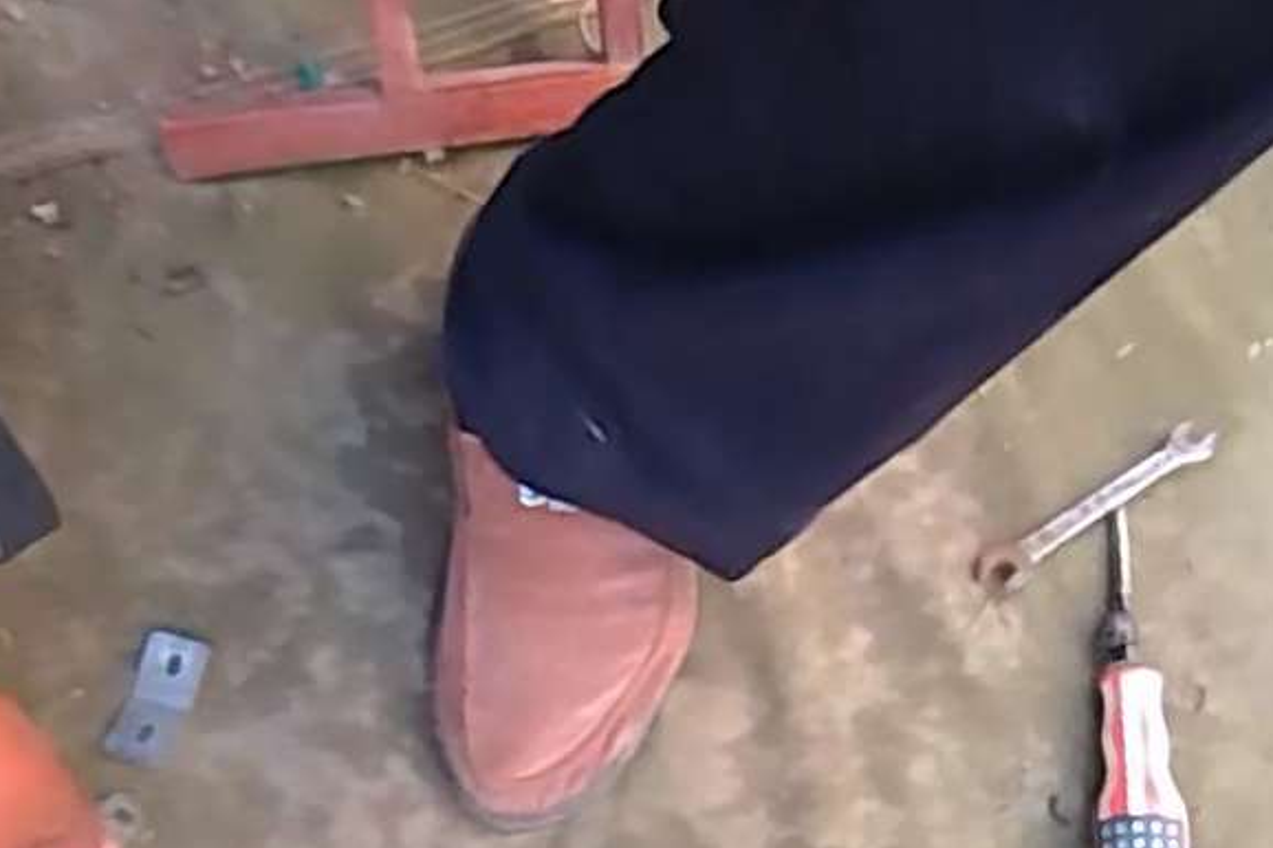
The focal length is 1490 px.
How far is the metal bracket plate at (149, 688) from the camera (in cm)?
59.3
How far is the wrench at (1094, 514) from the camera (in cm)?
63.3
